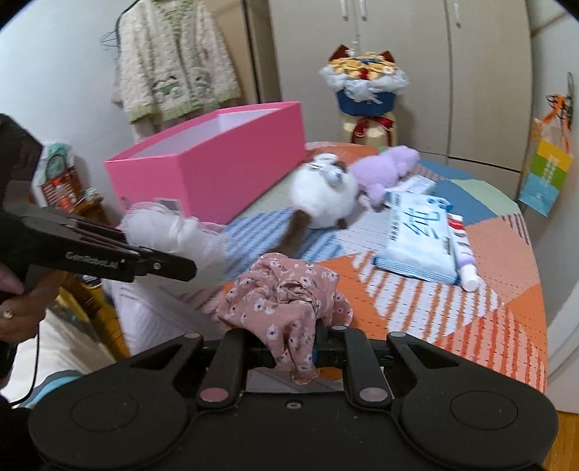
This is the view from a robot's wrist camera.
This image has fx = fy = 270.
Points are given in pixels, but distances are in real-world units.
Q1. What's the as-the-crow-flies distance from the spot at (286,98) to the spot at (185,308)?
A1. 109.3 cm

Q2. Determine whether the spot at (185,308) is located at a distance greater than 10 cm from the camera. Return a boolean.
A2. true

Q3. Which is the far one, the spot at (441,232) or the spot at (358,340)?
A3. the spot at (441,232)

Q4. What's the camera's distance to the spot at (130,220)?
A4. 19.2 cm

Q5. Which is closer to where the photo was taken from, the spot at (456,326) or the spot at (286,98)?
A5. the spot at (456,326)

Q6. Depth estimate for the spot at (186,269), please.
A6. 18.9 cm

